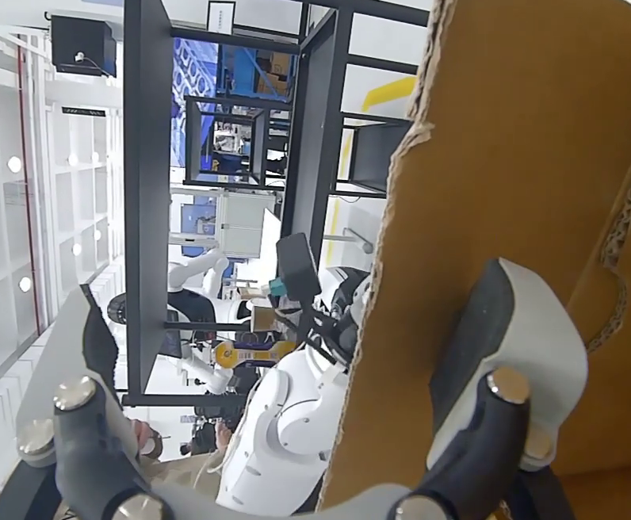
Which one is deeper in the image, the point at <580, 242> or the point at <489, 180>?
Answer:
point at <580, 242>
Hey, which is nearer the camera, the point at <541, 429> or the point at <536, 43>?
Answer:
point at <541, 429>
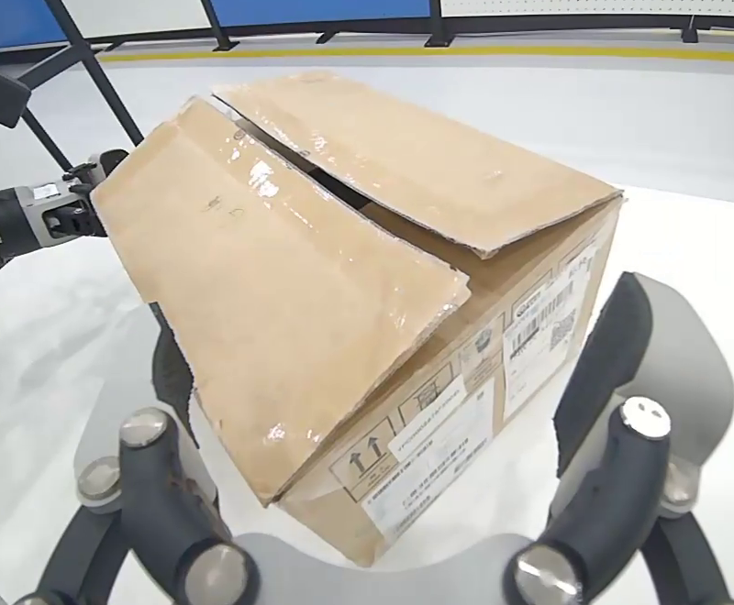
Which one is deeper in the image, the point at <672, 149> or the point at <278, 58>?
Answer:
point at <278, 58>
Hey, which is nearer the camera, the point at <554, 48> or the point at <210, 115>?
Answer:
point at <210, 115>
